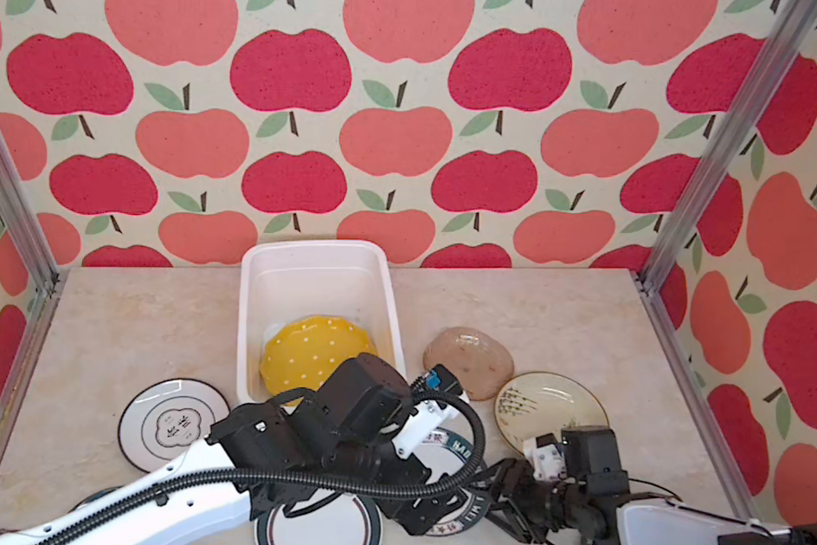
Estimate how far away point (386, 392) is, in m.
0.526
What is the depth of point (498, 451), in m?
0.982
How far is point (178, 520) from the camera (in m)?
0.458
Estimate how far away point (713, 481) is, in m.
0.967
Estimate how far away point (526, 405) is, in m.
1.040
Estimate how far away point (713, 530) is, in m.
0.542
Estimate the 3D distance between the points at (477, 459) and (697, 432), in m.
0.714
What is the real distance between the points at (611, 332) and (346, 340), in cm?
48.9
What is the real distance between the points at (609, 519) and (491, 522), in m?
0.241
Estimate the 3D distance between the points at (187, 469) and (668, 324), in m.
1.086
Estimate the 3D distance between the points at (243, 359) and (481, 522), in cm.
41.1
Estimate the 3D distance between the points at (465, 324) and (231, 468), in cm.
76.0
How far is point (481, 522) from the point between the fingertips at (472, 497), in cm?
3.6
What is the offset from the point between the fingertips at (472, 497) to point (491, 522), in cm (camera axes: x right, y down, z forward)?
2.3, 3.2, -1.3
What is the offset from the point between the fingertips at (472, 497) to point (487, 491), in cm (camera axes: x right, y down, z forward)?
0.0, -2.9, -8.0
